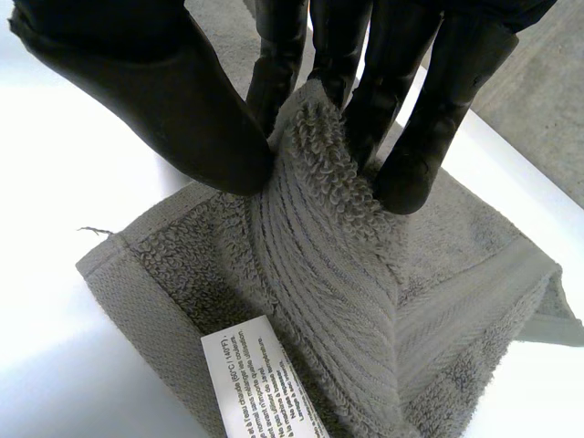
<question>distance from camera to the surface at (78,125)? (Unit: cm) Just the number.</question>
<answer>26.9</answer>
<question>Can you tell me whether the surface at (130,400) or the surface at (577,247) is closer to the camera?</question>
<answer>surface at (130,400)</answer>
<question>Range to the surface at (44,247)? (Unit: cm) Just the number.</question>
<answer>21.3</answer>
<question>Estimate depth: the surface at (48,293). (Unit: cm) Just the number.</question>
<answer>20.1</answer>
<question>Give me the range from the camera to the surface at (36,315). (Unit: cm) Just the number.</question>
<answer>19.3</answer>
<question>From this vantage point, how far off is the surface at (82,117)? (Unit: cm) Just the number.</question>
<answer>27.4</answer>
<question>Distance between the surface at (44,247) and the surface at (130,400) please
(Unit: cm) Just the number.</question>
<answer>10.3</answer>
